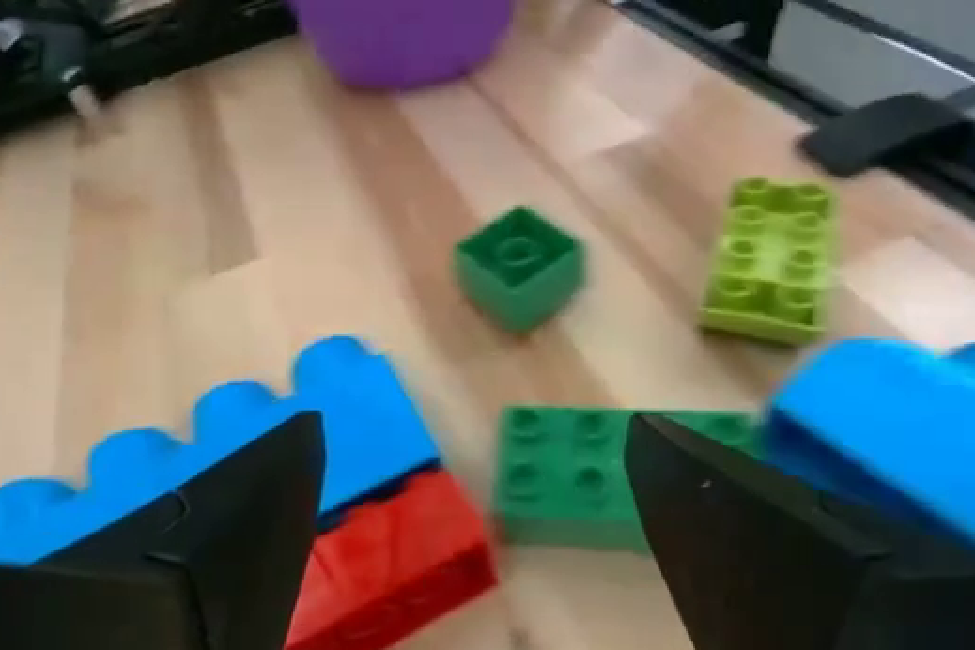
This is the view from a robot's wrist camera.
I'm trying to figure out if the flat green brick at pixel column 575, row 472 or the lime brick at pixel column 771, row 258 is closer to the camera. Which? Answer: the flat green brick
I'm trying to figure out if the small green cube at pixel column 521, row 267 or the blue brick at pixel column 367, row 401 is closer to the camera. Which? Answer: the blue brick
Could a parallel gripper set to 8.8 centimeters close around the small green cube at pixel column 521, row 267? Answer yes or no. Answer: yes
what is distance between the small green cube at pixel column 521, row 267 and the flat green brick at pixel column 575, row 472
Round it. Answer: approximately 7 centimeters
